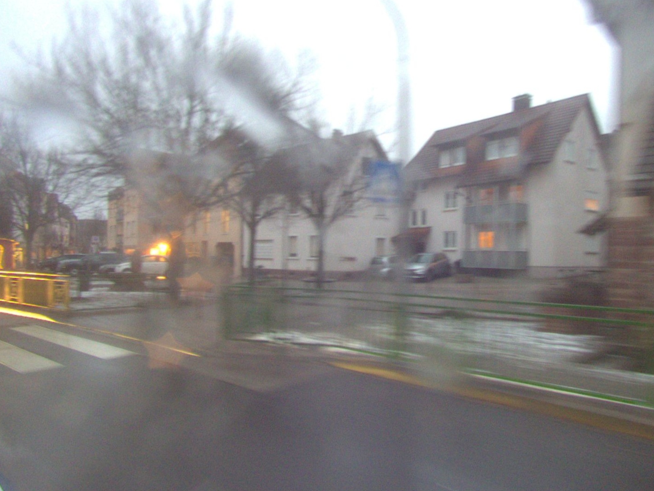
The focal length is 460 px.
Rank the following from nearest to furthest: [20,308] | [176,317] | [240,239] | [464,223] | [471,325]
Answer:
[471,325] < [176,317] < [20,308] < [464,223] < [240,239]

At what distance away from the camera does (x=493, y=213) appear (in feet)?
88.9

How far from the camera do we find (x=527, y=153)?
88.0 feet

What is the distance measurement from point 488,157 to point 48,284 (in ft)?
81.6

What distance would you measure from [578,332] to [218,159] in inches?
439

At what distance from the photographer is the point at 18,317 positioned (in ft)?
39.0

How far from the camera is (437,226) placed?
106 ft

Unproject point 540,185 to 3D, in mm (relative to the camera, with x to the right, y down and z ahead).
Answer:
(12642, -3440, 26446)

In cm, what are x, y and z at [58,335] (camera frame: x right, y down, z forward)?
(-507, 165, 915)

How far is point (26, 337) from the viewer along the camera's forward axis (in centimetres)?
886

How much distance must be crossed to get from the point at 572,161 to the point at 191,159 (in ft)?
77.5

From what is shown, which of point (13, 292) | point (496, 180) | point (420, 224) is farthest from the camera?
point (420, 224)

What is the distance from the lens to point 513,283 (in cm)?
2478

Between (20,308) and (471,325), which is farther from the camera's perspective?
(20,308)

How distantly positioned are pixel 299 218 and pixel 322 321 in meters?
22.2

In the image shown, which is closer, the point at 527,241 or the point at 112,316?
the point at 112,316

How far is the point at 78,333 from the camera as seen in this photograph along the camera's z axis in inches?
362

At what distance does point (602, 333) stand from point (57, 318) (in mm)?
11616

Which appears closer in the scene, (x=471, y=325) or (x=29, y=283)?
(x=471, y=325)

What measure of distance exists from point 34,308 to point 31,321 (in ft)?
6.91

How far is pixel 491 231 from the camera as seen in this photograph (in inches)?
1129

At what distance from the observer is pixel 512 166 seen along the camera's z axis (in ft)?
88.2

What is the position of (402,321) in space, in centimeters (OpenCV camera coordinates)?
(165, 158, 981)
